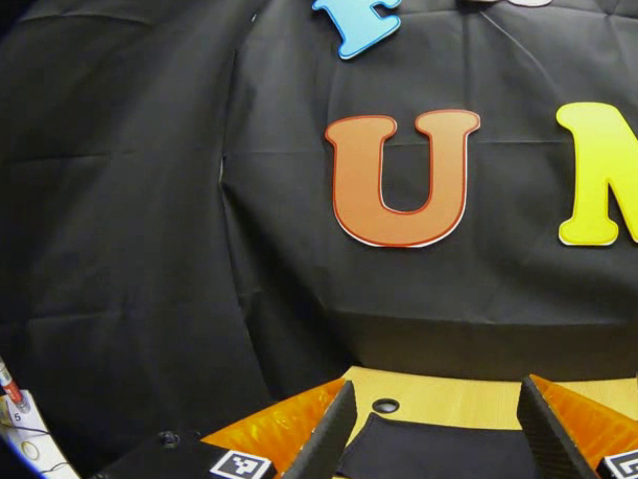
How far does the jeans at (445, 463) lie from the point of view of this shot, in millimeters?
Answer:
343mm
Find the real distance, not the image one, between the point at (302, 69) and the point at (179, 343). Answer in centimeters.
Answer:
67.3cm
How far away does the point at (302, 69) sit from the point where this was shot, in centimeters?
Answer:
64.1cm
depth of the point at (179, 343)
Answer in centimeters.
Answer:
62.0cm
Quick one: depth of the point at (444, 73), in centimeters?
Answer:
50.8cm
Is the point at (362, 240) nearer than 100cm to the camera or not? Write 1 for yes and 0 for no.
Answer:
1
